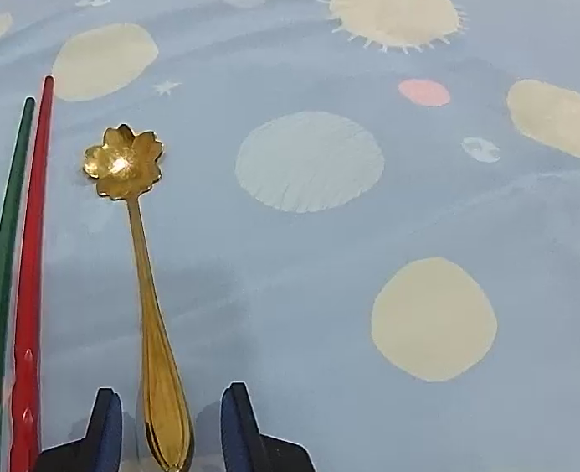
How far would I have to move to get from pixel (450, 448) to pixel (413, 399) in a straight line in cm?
~1.6 cm

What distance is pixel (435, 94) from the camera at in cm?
It's 19.0 cm away.

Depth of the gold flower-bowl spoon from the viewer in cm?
Looks like 14.4 cm.

